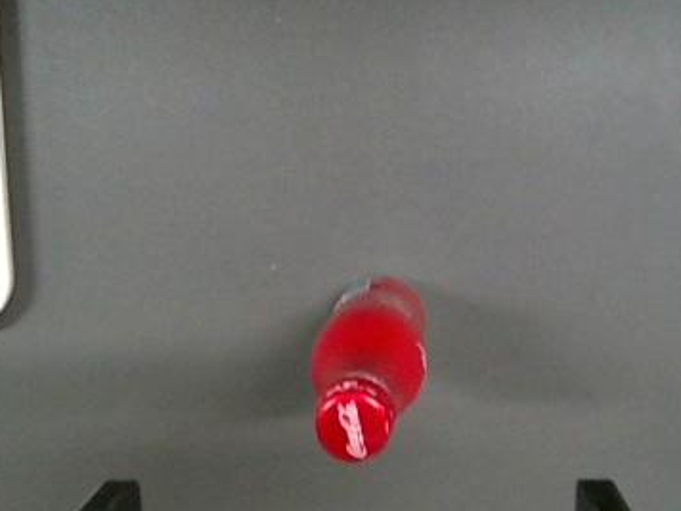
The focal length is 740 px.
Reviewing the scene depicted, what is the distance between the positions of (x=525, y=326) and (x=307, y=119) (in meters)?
0.177

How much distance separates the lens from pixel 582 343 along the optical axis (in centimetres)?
43.1

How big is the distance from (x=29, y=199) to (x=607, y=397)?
1.193 ft

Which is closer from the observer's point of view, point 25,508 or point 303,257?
point 303,257

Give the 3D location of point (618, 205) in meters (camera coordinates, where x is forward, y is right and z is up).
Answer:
(0.421, 0.163, 0.029)

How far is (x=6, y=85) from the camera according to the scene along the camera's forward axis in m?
0.442

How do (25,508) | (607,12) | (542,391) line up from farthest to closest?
(25,508) > (542,391) > (607,12)

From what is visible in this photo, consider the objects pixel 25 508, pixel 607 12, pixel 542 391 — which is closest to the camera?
pixel 607 12

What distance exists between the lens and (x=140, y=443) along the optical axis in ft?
1.509

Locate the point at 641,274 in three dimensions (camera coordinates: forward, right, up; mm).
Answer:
(424, 178, -11)

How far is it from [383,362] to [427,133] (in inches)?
7.04

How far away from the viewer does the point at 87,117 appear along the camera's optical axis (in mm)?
440

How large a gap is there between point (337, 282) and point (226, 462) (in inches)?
5.12

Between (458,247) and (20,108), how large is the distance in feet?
0.884

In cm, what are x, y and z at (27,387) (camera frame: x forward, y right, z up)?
(46.2, -18.8, -8.0)

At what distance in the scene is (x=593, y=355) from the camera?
16.99 inches

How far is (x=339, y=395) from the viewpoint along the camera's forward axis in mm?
258

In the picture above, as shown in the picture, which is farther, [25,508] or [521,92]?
[25,508]

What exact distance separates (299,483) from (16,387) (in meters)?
0.181

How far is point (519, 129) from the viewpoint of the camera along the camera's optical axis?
42.1 centimetres

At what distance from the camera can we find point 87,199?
1.463 feet

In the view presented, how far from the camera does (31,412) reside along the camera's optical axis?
1.520 feet
